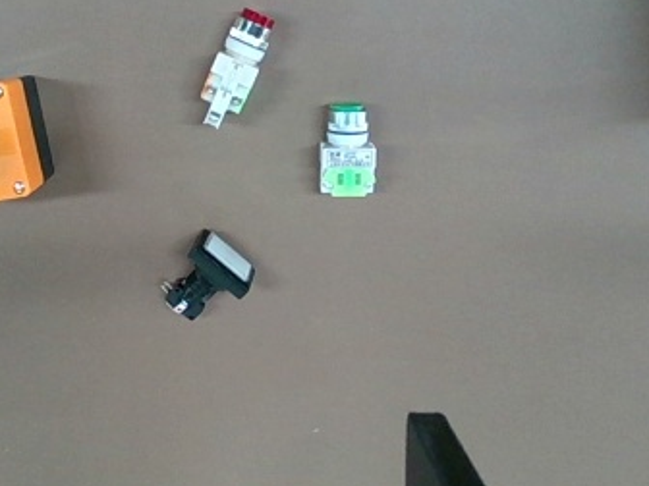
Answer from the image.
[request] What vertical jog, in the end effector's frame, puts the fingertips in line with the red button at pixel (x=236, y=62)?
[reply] Move the gripper 91 millimetres up.
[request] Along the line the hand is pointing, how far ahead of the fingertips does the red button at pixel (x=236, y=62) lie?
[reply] Estimated 347 millimetres.
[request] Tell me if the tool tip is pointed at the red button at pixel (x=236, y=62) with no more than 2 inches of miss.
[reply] nope
